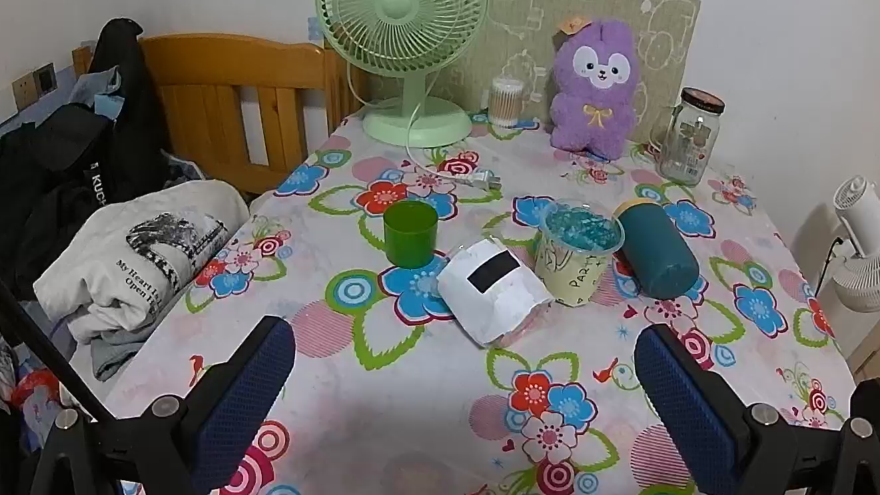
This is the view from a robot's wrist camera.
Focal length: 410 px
(1) The small green cup @ (410, 233) and the teal cup @ (657, 248): distance?
Solution: Roughly 24.0 centimetres.
(2) I'd like the distance from the camera to the flowered tablecloth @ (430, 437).
Solution: Roughly 25.1 centimetres.
(3) How do the small green cup @ (410, 233) and the green fan compare, which is closer to the camera?
Solution: The small green cup.
(4) Estimate the wrapped jar's real width, not how big it looks in the image.
Solution: Roughly 8.4 centimetres.
(5) What's the spatial distance between the purple plush @ (594, 85) and the flowered tablecloth?
Solution: Roughly 52.3 centimetres.
(6) How wide is the small green cup @ (410, 233), for grasping purposes?
Solution: Roughly 4.8 centimetres.
(7) How much length does the small green cup @ (410, 233) have?
Solution: Roughly 6.9 centimetres.
(8) Which one is more in the foreground, the teal cup @ (657, 248) or the purple plush?
Solution: The teal cup.
